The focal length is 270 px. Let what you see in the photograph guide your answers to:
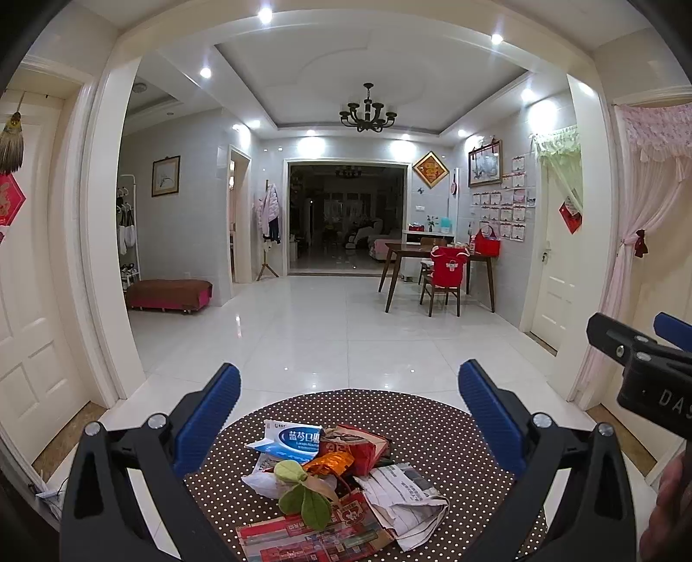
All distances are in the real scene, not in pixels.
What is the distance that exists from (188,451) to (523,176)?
3508 millimetres

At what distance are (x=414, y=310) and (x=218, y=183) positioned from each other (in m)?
3.076

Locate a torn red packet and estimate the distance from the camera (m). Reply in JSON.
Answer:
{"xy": [368, 445], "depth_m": 0.347}

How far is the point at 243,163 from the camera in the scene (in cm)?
397.2

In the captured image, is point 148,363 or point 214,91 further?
point 214,91

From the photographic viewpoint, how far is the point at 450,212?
470.0 centimetres

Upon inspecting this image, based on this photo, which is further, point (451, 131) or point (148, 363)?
point (451, 131)

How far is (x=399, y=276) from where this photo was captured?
4.980 m

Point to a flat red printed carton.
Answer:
(303, 541)

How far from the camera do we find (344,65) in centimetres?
221.4

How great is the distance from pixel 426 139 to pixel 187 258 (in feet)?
14.849

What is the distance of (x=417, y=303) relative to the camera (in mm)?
3605

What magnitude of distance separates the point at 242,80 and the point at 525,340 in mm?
4400

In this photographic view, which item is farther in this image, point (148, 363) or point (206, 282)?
point (206, 282)

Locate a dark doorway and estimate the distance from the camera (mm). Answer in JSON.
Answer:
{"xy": [346, 216], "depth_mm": 5812}

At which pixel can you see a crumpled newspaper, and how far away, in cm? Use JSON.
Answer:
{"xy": [407, 502], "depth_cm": 28.5}

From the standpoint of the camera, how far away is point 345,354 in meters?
2.239

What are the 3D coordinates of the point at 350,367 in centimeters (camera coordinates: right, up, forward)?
(0.7, -60.6, 204.4)

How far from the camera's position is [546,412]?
1.322 metres

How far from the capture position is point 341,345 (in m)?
2.394

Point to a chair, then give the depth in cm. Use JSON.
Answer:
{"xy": [446, 285], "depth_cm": 302.7}

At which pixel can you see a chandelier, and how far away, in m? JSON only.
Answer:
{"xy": [368, 113], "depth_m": 2.779}

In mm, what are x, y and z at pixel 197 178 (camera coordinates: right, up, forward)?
(-2022, 1476, 2924)
